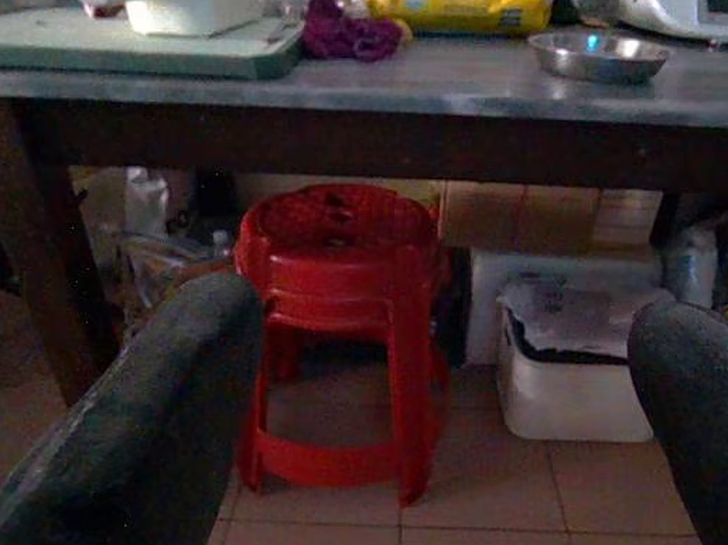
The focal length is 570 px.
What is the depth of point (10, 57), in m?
0.533
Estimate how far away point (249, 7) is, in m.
0.701
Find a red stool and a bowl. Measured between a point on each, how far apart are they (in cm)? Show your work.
Red stool: at (344, 260), depth ≈ 77.8 cm
Bowl: at (585, 55), depth ≈ 58.0 cm
Difference across the image ≈ 33.6 cm
Depth difference = 77.8 − 58.0 = 19.8 cm
Straight-line distance = √(difference across the image² + depth difference²) = √(33.6² + 19.8²) = 39.0 cm
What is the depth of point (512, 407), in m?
1.080
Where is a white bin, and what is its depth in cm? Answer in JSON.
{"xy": [552, 401], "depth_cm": 104.0}
